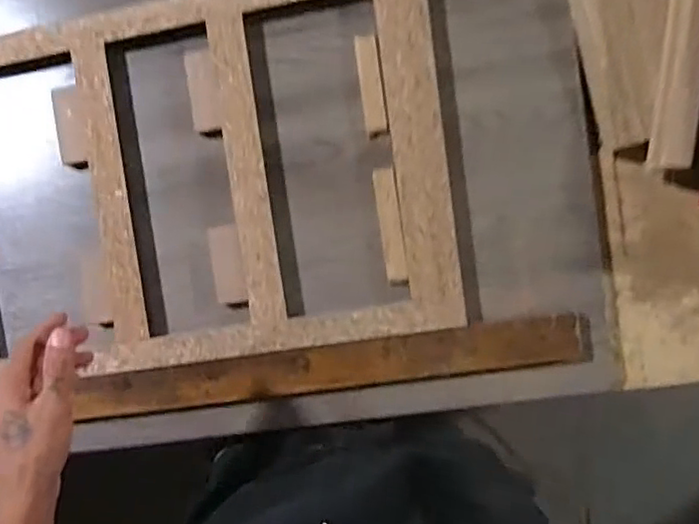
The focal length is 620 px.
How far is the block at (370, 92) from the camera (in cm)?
64.2
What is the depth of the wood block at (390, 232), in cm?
64.3
